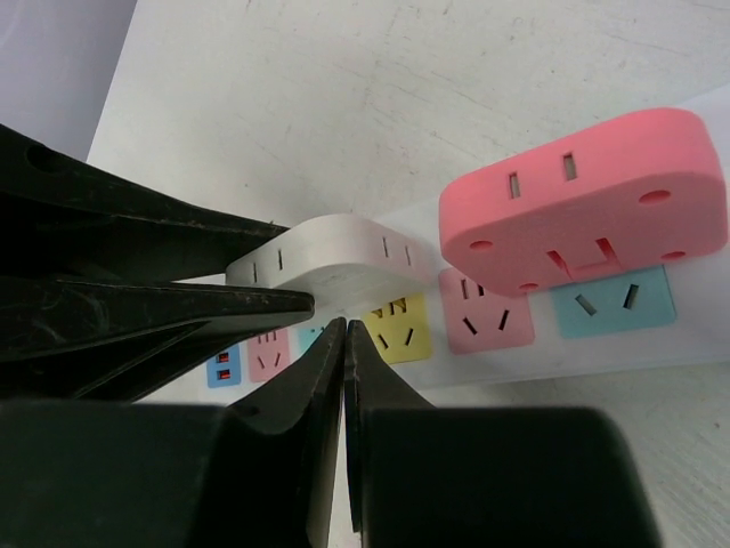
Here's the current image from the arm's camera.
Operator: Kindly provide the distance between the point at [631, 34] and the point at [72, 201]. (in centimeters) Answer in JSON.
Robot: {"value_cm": 20.2}
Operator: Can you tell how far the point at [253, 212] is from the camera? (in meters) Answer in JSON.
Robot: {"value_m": 0.311}
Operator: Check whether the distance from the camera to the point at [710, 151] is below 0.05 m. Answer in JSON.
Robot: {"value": false}
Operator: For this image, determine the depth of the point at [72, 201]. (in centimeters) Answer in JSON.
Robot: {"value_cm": 11.4}
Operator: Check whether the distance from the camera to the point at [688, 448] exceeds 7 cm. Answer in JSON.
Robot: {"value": true}
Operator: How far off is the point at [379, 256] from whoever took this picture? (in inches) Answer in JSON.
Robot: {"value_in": 5.5}
